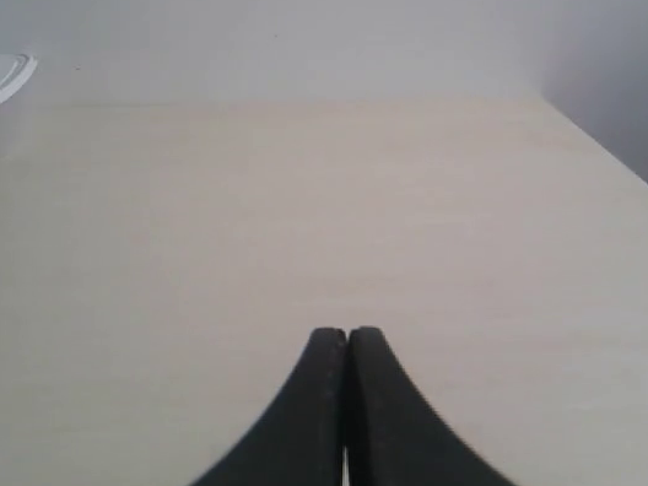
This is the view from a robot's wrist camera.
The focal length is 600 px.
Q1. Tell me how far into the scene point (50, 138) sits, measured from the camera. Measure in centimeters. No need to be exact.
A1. Roughly 60 centimeters from the viewpoint.

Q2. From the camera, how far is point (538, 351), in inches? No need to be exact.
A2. Somewhere near 15 inches.

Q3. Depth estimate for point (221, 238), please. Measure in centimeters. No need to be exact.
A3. Approximately 48 centimeters.

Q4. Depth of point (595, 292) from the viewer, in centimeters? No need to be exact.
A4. The camera is 44 centimeters from point (595, 292).

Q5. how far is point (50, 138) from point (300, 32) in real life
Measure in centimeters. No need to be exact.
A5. Somewhere around 28 centimeters.

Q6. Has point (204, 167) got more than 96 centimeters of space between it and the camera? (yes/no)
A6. no

